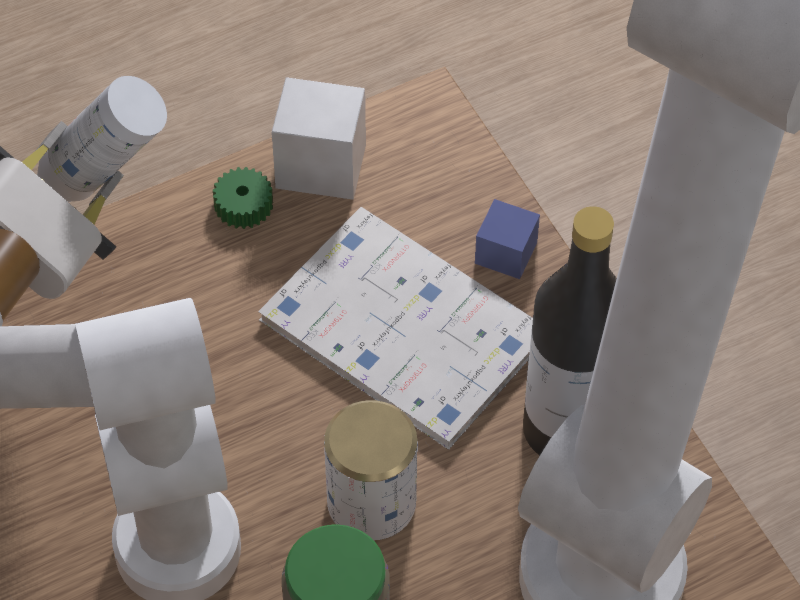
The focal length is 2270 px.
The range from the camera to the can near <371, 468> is 178 cm.
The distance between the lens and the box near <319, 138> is 199 cm.
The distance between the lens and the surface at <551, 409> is 184 cm.
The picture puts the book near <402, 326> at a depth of 197 cm.
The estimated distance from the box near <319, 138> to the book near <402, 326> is 18 cm.
